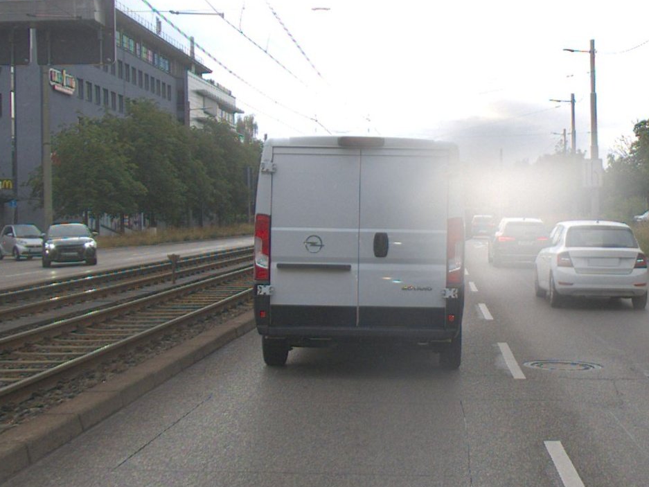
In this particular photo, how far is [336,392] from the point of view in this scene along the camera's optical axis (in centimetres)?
982

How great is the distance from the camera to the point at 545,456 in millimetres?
7223

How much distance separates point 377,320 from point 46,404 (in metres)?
2.82

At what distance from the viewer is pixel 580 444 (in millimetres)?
7671

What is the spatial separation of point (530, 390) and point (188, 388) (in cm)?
304

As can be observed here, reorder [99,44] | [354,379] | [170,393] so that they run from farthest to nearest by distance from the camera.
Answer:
[99,44] → [354,379] → [170,393]

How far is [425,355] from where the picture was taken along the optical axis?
9976 millimetres

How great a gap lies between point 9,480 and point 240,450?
1582 millimetres

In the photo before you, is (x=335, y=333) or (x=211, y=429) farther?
(x=335, y=333)

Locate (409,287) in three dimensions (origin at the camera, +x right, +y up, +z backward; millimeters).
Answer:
(755, -371, -9884)

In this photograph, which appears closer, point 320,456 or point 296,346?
point 320,456

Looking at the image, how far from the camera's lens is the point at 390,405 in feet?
30.5

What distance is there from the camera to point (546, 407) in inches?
358

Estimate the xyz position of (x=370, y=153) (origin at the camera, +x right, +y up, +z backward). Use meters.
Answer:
(0.41, 0.76, -9.94)

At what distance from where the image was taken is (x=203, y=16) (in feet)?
81.3

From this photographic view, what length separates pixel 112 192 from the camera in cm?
7393

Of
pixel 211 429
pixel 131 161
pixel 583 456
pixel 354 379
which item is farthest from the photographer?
pixel 131 161

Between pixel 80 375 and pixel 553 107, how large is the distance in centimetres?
5767

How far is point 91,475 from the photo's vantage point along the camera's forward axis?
6.82 meters

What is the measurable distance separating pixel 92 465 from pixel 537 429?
3191 millimetres

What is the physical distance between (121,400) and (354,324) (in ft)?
7.08

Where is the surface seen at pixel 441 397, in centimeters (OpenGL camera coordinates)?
(101, -126, -963)

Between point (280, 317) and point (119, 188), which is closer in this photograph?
point (280, 317)
